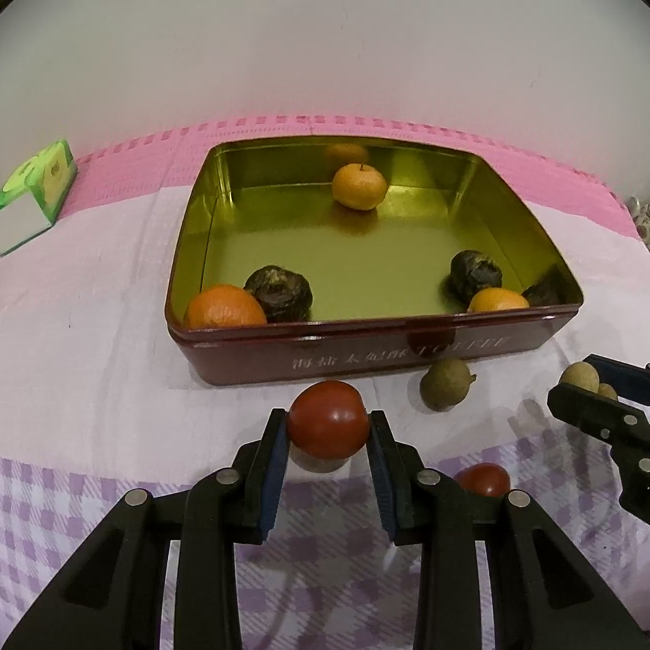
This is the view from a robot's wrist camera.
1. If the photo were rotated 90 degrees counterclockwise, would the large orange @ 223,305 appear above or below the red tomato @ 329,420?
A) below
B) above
A)
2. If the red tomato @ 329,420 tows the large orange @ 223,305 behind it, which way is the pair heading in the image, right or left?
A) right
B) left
A)
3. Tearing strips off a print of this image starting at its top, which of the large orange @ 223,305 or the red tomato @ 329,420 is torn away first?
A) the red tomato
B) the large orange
B)
